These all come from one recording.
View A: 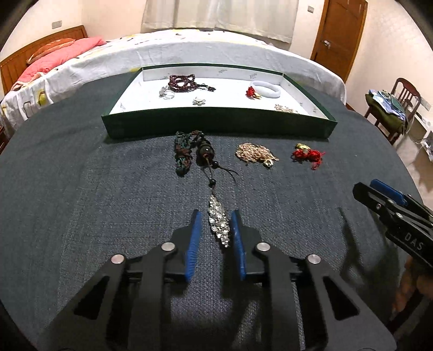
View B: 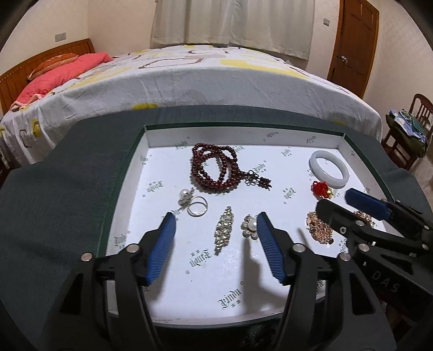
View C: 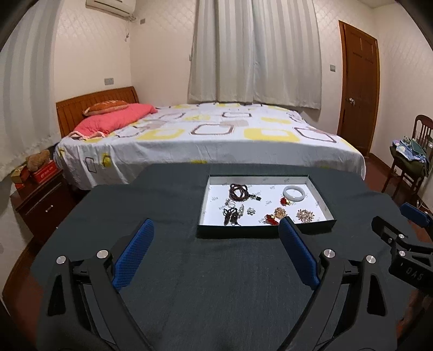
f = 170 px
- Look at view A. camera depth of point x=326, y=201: 150 mm.
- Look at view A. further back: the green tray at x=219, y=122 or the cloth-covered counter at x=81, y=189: The green tray.
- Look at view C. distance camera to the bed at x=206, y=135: 783 mm.
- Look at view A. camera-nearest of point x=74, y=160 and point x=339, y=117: Point x=74, y=160.
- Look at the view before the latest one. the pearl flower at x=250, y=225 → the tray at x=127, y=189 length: 123 mm.
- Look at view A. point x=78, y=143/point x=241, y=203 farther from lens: Point x=78, y=143.
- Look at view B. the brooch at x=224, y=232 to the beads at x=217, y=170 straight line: 77 mm.
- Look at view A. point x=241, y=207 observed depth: 139 mm.
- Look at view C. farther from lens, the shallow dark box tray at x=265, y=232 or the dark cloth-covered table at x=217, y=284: The shallow dark box tray.
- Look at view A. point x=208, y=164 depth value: 162 mm.
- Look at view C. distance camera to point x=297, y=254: 78 mm.
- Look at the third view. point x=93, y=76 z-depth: 1206 mm.
